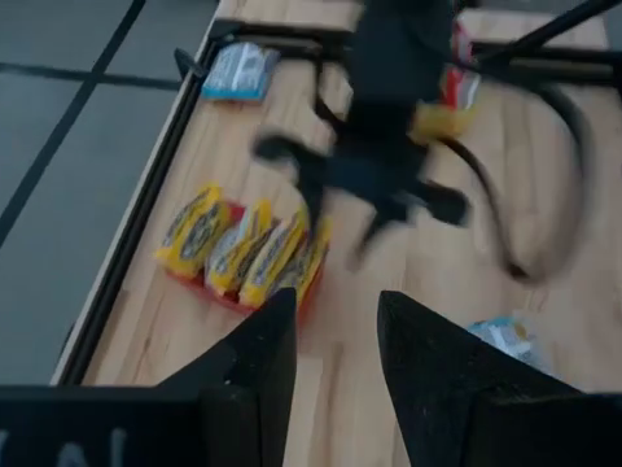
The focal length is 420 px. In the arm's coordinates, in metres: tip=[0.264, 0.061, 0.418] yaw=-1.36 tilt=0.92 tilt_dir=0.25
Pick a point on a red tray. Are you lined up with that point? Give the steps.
Red tray: at (228, 299)
Going straight down, the gripper lands at: (337, 458)
Gap right in the image ≈ -0.125 m
Gap up in the image ≈ 0.168 m
Image right, in the arm's axes = (cos(yaw), sin(yaw)) = (cos(-1.36), sin(-1.36)) = (0.209, -0.978)
Image up, in the arm's axes = (-sin(yaw), cos(yaw)) = (0.978, 0.209)
Move = gap right * image right + gap up * image up = -0.125 * (0.209, -0.978) + 0.168 * (0.978, 0.209) = (0.138, 0.157) m
Target = tip + move = (0.264, 0.061) + (0.138, 0.157) = (0.402, 0.218) m
Distance to move = sqrt(0.138^2 + 0.157^2) = 0.209 m
Lined up (within 0.02 m)? 0.209 >= 0.02, so no
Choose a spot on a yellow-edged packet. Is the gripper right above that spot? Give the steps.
Yellow-edged packet: at (202, 221)
Going straight down, the gripper lands at: (337, 458)
Gap right in the image ≈ -0.148 m
Gap up in the image ≈ 0.237 m
Image right, in the arm's axes = (cos(yaw), sin(yaw)) = (cos(-1.36), sin(-1.36)) = (0.209, -0.978)
Image up, in the arm's axes = (-sin(yaw), cos(yaw)) = (0.978, 0.209)
Move = gap right * image right + gap up * image up = -0.148 * (0.209, -0.978) + 0.237 * (0.978, 0.209) = (0.201, 0.194) m
Target = tip + move = (0.264, 0.061) + (0.201, 0.194) = (0.465, 0.255) m
Distance to move = sqrt(0.201^2 + 0.194^2) = 0.279 m
Lined up (within 0.02 m)? 0.279 >= 0.02, so no
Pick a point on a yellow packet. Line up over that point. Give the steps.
Yellow packet: at (242, 240)
Going straight down, the gripper lands at: (337, 458)
Gap right in the image ≈ -0.100 m
Gap up in the image ≈ 0.215 m
Image right, in the arm's axes = (cos(yaw), sin(yaw)) = (cos(-1.36), sin(-1.36)) = (0.209, -0.978)
Image up, in the arm's axes = (-sin(yaw), cos(yaw)) = (0.978, 0.209)
Move = gap right * image right + gap up * image up = -0.100 * (0.209, -0.978) + 0.215 * (0.978, 0.209) = (0.189, 0.143) m
Target = tip + move = (0.264, 0.061) + (0.189, 0.143) = (0.453, 0.204) m
Distance to move = sqrt(0.189^2 + 0.143^2) = 0.237 m
Lined up to begin with (within 0.02 m)? 0.237 >= 0.02, so no
